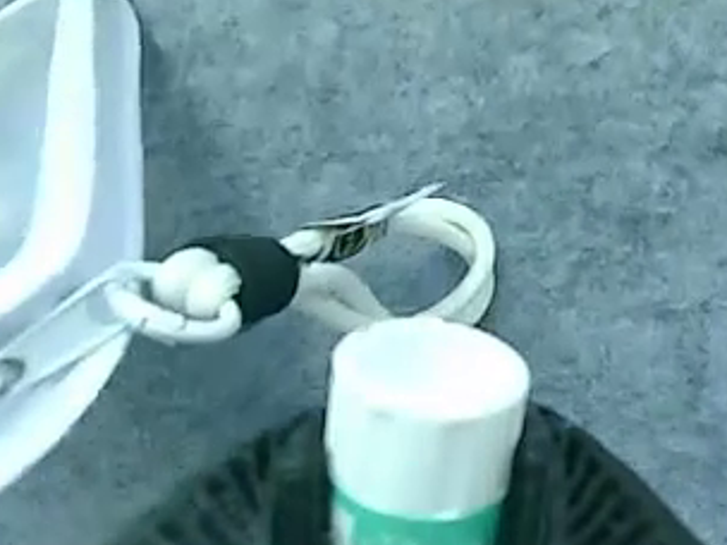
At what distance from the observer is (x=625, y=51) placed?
0.272 metres

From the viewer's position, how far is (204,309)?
0.183 metres

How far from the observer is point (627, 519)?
4.12 inches

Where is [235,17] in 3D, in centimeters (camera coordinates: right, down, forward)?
(-3.7, -7.4, 31.6)

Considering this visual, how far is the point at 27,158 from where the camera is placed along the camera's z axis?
1.130ft

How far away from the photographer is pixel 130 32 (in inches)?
12.01

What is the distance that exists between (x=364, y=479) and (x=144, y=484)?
24.5 centimetres

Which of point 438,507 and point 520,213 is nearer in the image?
point 438,507

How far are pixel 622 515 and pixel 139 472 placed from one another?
25.7cm

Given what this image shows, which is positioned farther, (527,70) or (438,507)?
(527,70)

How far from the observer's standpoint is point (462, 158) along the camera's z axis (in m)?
0.291

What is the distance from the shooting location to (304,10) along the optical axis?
30.6 cm

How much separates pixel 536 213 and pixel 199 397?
0.390 ft

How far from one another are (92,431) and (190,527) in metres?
0.254

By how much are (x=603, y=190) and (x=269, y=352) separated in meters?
0.110

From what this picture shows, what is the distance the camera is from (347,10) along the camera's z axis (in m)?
0.301

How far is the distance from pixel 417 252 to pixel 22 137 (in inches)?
5.25

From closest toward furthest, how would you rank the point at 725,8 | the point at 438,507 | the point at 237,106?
1. the point at 438,507
2. the point at 725,8
3. the point at 237,106

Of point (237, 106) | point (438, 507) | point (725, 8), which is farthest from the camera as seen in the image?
point (237, 106)

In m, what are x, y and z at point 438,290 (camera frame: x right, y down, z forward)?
(0.021, 0.005, 0.299)

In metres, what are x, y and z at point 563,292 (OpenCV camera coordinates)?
(0.053, 0.006, 0.284)

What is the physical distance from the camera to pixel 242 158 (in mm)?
318

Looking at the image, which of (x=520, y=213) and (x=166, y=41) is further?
(x=166, y=41)
